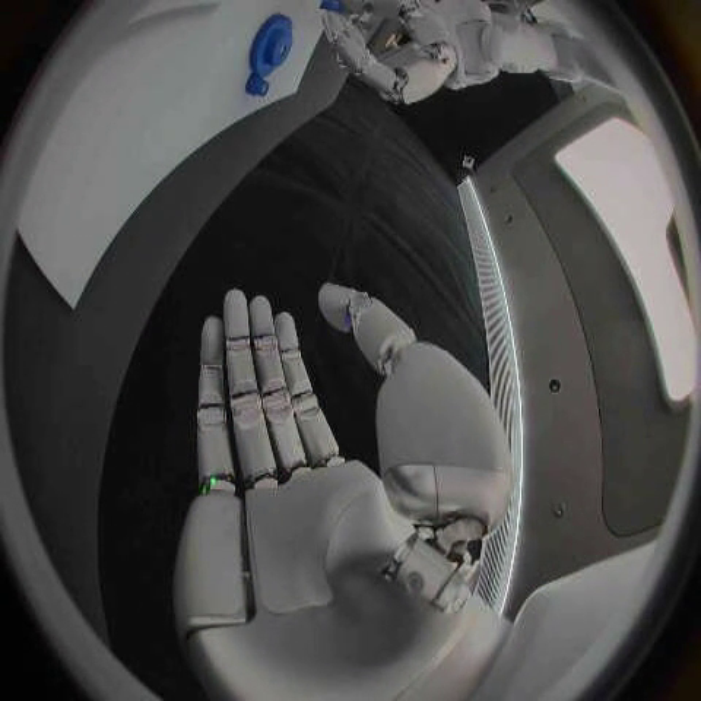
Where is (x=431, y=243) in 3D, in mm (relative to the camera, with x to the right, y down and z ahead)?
(615, -609, 1242)

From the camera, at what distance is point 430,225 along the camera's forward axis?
4.273 ft

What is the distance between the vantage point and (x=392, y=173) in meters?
1.201

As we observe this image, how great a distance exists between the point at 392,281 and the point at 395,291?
44 millimetres

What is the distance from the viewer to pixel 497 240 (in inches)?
60.03

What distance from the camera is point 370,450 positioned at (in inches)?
25.06

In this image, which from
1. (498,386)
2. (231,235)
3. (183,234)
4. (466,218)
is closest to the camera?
(183,234)

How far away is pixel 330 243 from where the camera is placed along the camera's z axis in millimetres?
751

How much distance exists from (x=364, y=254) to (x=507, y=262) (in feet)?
5.131

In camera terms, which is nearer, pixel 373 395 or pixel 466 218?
pixel 373 395

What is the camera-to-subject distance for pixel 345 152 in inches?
38.25

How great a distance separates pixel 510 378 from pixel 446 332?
70.3 cm

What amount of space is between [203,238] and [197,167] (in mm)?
464

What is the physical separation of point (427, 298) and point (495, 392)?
0.889 m

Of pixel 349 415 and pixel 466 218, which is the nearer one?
pixel 349 415

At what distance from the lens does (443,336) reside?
1.051 metres

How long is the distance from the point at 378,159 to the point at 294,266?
3.607 feet

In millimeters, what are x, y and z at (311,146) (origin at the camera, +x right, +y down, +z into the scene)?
(-185, -884, 838)

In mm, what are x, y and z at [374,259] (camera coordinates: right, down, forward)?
(136, -338, 874)

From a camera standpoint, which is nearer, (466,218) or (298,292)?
(298,292)

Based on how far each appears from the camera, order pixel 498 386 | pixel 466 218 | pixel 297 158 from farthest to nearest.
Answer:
pixel 466 218, pixel 498 386, pixel 297 158

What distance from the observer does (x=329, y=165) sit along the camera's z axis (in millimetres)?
866

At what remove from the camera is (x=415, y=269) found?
1.041 meters
